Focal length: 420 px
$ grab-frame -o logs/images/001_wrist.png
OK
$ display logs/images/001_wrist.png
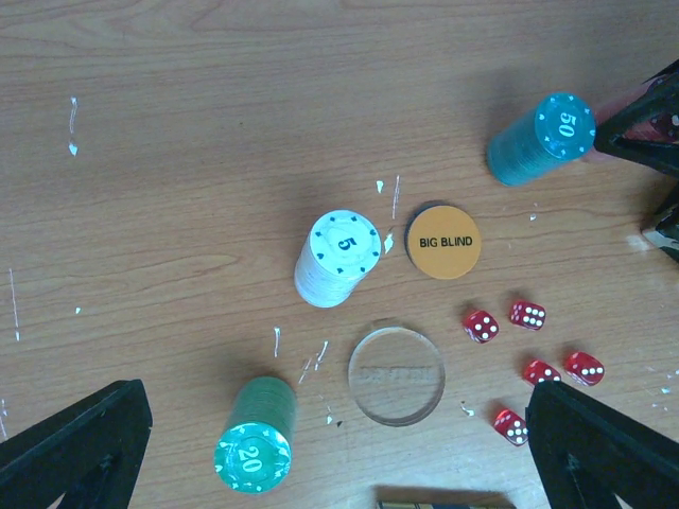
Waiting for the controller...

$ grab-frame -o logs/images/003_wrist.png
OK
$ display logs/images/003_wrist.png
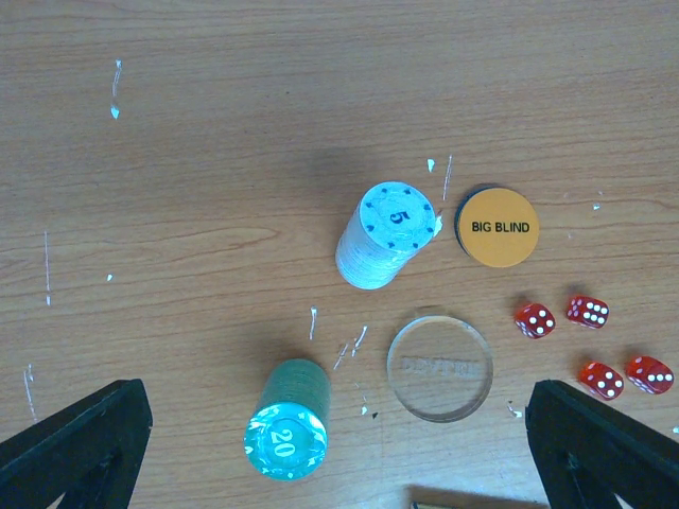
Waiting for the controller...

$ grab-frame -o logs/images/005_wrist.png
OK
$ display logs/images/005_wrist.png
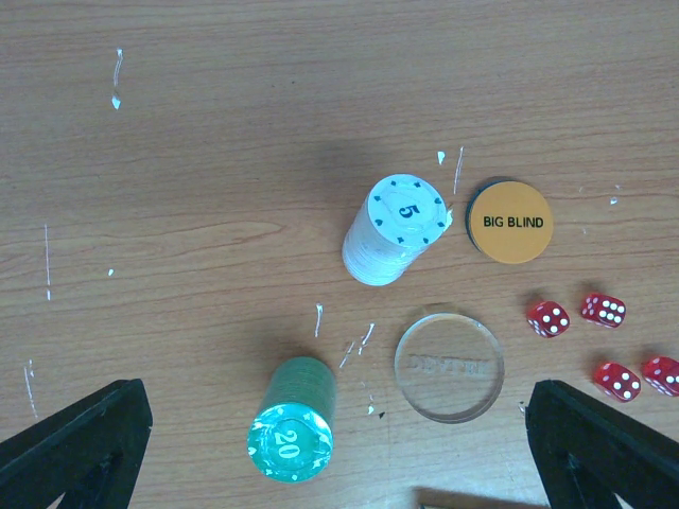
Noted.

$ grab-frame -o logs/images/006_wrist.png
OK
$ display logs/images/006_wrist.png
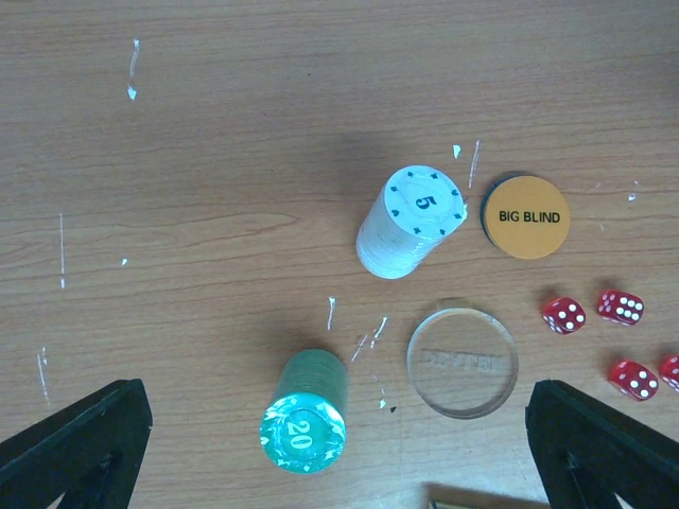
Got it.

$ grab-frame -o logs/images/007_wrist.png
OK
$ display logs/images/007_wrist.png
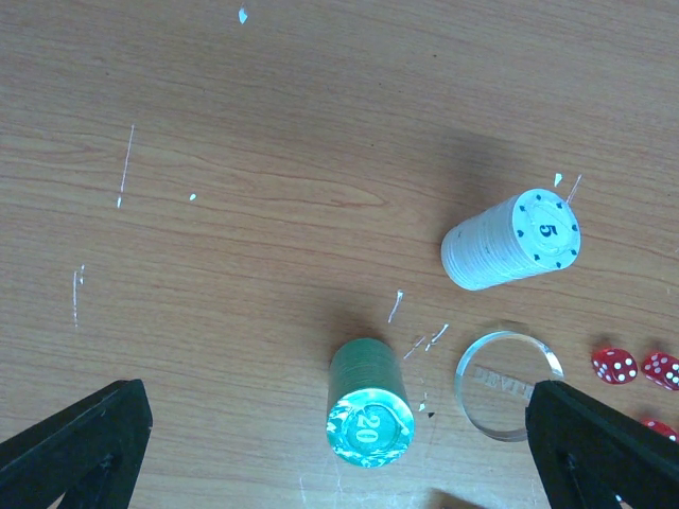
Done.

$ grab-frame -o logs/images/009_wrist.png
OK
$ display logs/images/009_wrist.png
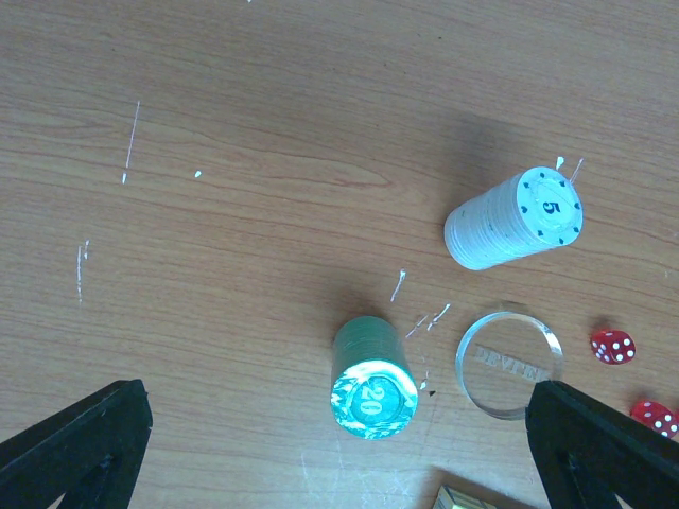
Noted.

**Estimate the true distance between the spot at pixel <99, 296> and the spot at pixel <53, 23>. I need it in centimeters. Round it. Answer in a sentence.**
Going straight from the spot at pixel <99, 296> to the spot at pixel <53, 23> covers 15 cm.

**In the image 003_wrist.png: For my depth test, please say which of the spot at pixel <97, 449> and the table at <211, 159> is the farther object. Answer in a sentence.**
Of the spot at pixel <97, 449> and the table at <211, 159>, the one sitting further away is the table at <211, 159>.

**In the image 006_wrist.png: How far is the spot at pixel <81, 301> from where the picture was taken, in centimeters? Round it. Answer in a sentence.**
Measured from the camera, the spot at pixel <81, 301> is 25 cm away.

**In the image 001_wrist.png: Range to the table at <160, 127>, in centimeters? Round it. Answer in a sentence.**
Relative to the camera, the table at <160, 127> sits at a depth of 28 cm.

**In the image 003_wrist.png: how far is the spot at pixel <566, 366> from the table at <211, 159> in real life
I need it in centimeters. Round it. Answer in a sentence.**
The estimated distance from the spot at pixel <566, 366> to the table at <211, 159> is 25 cm.

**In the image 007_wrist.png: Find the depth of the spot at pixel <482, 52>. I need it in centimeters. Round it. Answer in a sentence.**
Looking through the camera, the spot at pixel <482, 52> is about 24 cm away.

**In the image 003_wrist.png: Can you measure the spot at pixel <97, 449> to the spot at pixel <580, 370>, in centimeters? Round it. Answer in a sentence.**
The spot at pixel <97, 449> and the spot at pixel <580, 370> are 26 cm apart.

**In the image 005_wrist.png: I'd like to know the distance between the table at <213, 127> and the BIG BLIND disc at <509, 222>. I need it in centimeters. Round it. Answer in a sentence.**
Measured in 3D, the distance from the table at <213, 127> to the BIG BLIND disc at <509, 222> is 19 cm.

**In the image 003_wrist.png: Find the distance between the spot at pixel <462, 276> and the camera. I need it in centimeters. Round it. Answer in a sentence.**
Relative to the camera, the spot at pixel <462, 276> sits at a depth of 25 cm.

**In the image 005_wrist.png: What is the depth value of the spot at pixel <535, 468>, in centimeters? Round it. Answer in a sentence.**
The distance between the lens and the spot at pixel <535, 468> is 23 cm.

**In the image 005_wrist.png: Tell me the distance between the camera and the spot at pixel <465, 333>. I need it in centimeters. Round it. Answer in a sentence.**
From the lens, the spot at pixel <465, 333> is about 24 cm away.

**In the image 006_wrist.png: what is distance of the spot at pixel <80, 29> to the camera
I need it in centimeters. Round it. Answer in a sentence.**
The distance between the lens and the spot at pixel <80, 29> is 27 cm.

